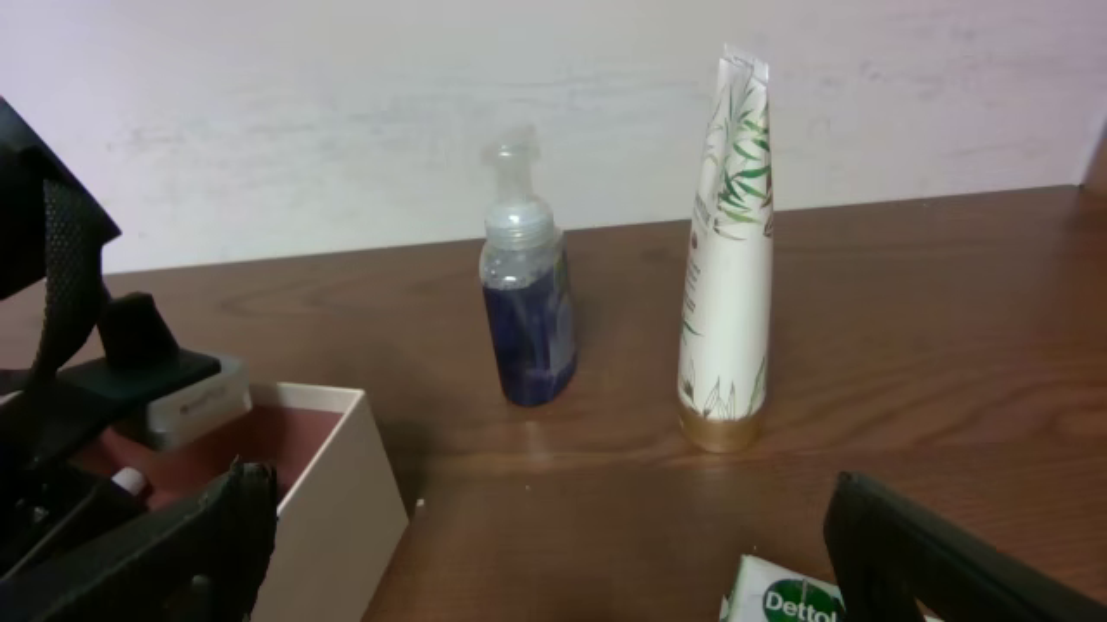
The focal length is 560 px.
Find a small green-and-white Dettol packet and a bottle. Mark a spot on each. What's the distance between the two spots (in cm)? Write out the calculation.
Small green-and-white Dettol packet: at (779, 595), depth ~ 21.6 cm
Bottle: at (524, 265), depth ~ 32.6 cm
Gap across the image ~ 17.1 cm
Depth gap = 32.6 - 21.6 = 11.0 cm
Distance = sqrt(gap across the image**2 + depth gap**2) = sqrt(17.1**2 + 11.0**2) = 20.3 cm
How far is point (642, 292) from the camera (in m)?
0.482
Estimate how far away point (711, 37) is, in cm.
49.9
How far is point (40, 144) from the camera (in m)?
0.154
